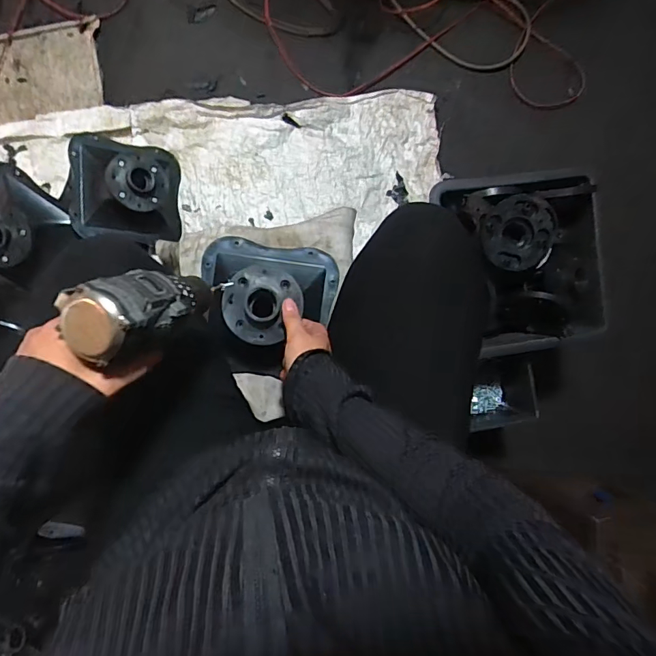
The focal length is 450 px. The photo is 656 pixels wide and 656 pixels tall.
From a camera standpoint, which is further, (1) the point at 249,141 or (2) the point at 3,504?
(1) the point at 249,141

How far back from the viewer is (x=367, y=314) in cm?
53.3

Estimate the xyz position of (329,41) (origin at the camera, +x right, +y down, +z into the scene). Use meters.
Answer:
(0.002, -0.565, 0.884)

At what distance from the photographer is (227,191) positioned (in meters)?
0.85

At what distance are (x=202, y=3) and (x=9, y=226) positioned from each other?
0.56 meters

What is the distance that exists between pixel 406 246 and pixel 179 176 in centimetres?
54.0

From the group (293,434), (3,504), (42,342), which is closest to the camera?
(3,504)

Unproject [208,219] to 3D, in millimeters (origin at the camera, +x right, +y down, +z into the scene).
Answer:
(-228, -206, 853)

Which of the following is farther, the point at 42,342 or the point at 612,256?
the point at 612,256

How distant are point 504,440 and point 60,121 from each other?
3.435 feet

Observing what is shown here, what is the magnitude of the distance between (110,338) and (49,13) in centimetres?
87.5

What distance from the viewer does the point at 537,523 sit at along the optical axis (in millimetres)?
330

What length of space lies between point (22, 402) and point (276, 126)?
0.72 meters

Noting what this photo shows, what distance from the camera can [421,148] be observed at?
35.34 inches

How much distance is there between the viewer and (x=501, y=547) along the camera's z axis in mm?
312

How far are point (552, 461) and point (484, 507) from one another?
0.83m

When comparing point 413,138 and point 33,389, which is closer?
point 33,389

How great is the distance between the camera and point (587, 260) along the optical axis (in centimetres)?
64.8

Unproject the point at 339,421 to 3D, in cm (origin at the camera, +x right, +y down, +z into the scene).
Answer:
(1.1, 8.8, 42.3)

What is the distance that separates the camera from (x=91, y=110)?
82.2 centimetres

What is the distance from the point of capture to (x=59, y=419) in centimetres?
30.7

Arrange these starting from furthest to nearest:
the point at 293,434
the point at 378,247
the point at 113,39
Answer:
1. the point at 113,39
2. the point at 378,247
3. the point at 293,434

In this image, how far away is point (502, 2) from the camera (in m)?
0.93
